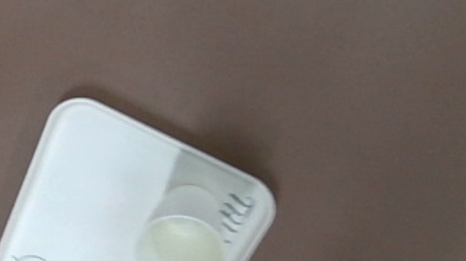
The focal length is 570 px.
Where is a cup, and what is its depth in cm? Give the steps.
Position in the image: (178, 248)
Edge pixels: (139, 239), (221, 239)
Apparent size = 221 - 139 = 82 px
Real size ≈ 6.7 cm
Depth = focal length × real size / apparent size = 570 × 6.7 / 82 = 46.6 cm
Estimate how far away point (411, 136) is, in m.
0.478
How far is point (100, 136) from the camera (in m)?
0.512
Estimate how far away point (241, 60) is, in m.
0.473
